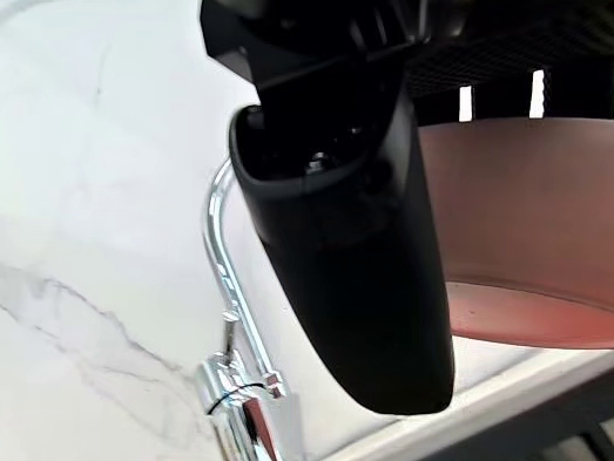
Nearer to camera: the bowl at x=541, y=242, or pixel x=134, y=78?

bowl at x=541, y=242

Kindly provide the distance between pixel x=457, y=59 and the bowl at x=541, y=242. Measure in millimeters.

43

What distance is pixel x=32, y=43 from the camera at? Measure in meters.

0.464

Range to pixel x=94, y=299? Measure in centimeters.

37.7

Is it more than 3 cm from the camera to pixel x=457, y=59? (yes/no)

Yes

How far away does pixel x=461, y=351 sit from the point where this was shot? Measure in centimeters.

33.3

